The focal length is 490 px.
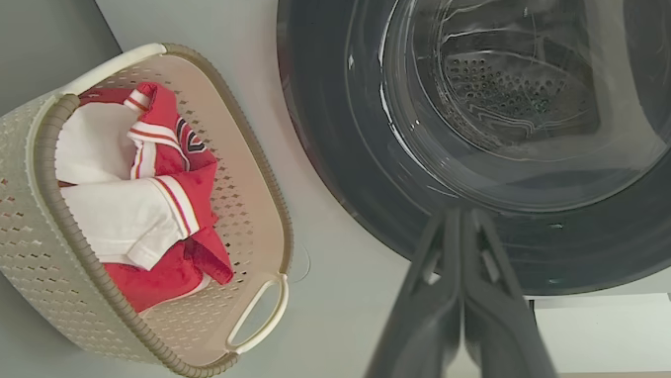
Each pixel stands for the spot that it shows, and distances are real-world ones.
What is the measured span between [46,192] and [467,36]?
0.302m

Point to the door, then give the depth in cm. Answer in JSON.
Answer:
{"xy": [312, 116], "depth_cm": 40.4}

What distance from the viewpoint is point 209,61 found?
453 millimetres

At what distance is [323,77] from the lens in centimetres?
38.5

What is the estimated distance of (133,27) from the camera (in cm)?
48.2

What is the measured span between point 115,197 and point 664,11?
43.5cm

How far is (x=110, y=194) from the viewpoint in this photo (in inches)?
16.69

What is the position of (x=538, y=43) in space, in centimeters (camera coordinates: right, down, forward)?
(15.4, -11.2, 34.5)

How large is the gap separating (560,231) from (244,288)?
290 millimetres

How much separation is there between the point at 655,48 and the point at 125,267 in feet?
1.471

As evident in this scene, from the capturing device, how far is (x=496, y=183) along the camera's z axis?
0.434 metres

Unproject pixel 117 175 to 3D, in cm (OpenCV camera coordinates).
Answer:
(-17.0, -1.3, 43.3)

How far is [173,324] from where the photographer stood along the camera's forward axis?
0.471 metres

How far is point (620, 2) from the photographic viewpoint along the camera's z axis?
29.8 cm

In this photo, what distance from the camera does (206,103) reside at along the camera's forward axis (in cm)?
46.7
